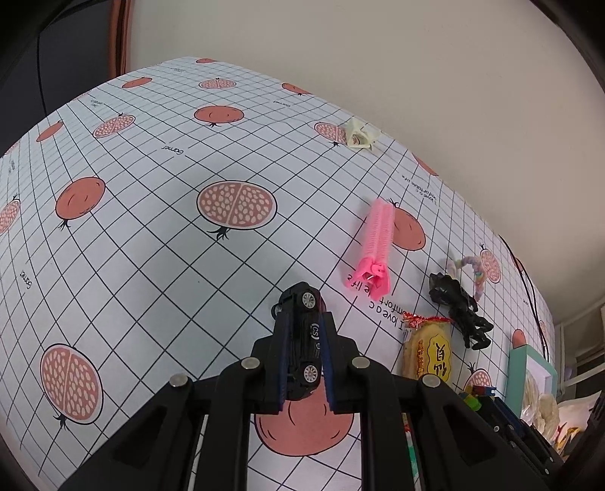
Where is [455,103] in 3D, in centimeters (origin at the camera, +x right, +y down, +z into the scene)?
(28.4, -28.8, 28.3)

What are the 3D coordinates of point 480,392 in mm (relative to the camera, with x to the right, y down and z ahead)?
(179, 133, 151)

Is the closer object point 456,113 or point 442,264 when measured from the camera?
point 442,264

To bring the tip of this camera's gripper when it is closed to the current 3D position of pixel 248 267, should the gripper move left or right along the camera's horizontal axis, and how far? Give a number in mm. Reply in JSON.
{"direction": "left", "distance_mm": 40}

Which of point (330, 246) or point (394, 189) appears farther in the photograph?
point (394, 189)

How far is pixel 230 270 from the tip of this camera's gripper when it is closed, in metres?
0.070

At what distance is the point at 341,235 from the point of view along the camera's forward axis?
8.48 inches

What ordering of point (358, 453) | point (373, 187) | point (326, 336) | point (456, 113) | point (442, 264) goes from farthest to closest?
point (456, 113), point (373, 187), point (442, 264), point (358, 453), point (326, 336)

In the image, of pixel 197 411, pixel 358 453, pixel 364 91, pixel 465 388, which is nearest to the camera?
pixel 197 411

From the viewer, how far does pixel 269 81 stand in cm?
37.7

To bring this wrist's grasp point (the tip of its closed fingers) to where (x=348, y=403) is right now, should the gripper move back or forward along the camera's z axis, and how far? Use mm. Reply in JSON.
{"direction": "back", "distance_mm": 66}

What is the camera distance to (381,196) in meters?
0.267

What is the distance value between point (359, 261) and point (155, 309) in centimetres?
16.2

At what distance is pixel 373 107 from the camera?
37.7 cm

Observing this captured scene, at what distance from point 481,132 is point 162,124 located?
53.2 cm

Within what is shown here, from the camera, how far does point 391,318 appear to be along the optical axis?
7.35 inches

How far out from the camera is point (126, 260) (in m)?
0.144

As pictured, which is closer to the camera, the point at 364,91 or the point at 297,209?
the point at 297,209

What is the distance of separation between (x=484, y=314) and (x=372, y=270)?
0.659 ft

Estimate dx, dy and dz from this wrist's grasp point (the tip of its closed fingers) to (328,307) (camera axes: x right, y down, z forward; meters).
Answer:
(0.021, 0.002, 0.045)

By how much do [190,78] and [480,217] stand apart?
64.4 cm

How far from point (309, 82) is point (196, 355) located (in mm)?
530

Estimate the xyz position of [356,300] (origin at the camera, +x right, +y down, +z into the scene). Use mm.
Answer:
(45, 34, 186)

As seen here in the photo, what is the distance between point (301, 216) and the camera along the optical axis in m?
0.213

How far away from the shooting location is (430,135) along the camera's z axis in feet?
1.163

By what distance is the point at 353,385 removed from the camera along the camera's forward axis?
0.070m

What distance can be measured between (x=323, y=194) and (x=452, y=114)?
0.336 meters
